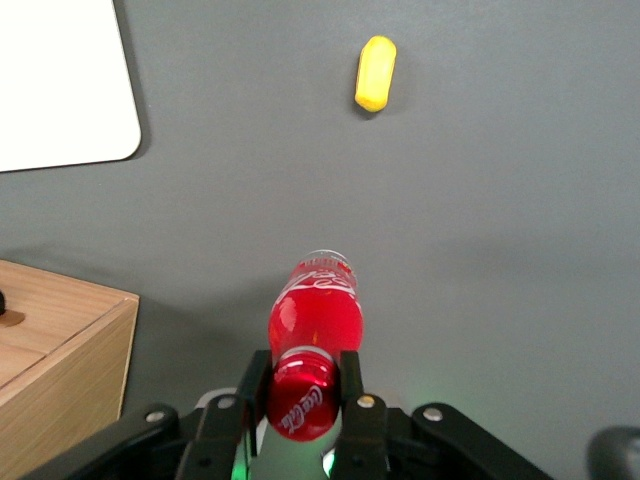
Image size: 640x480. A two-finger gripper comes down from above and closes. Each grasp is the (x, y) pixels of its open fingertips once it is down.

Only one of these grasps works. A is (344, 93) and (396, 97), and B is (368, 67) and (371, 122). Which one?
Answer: A

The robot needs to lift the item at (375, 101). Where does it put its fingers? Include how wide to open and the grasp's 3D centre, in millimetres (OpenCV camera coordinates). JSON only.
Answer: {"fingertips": [[349, 72], [396, 80]], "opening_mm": 58, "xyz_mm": [58, -197, 460]}

